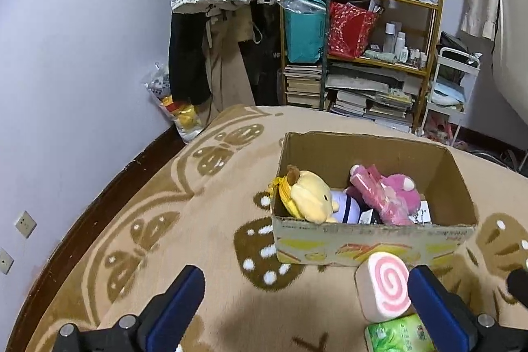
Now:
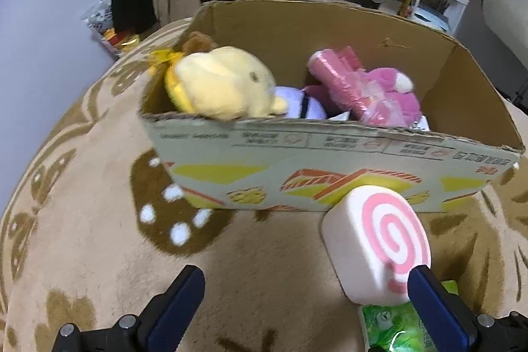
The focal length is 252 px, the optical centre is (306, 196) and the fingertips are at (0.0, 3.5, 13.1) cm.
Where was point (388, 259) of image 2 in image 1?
[388, 295]
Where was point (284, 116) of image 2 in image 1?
[337, 211]
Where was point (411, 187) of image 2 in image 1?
[406, 251]
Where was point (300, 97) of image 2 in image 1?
[345, 198]
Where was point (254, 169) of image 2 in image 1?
[322, 243]
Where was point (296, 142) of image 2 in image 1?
[346, 232]
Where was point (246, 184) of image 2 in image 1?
[316, 250]
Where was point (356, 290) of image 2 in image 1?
[370, 314]
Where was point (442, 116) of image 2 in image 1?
[438, 201]
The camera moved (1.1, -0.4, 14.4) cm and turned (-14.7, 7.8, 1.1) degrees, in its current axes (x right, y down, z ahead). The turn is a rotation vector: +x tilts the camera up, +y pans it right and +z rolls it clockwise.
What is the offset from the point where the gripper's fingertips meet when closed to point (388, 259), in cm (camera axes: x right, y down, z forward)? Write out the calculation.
In image 1: (388, 295)
Lens distortion: too large to triangulate
Depth ≈ 14.0 cm
Right of the camera ≈ 4.9 cm
Down from the camera ≈ 3.7 cm
From the fingertips = (right, down, depth) - fingertips = (4.9, 3.7, 14.0) - (0.0, 3.5, 13.1) = (4.9, 0.2, 0.9) cm
Is that point where the fingertips would close? maybe
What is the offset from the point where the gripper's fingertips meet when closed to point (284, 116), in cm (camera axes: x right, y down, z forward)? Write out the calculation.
In image 1: (337, 211)
Lens distortion: too large to triangulate
Depth ≈ 17.6 cm
Right of the camera ≈ -1.6 cm
Down from the camera ≈ -5.8 cm
From the fingertips = (right, down, depth) - fingertips = (-1.6, -5.8, 17.6) - (0.0, 3.5, 13.1) = (-1.6, -9.3, 4.5) cm
Is that point where the fingertips would close? no
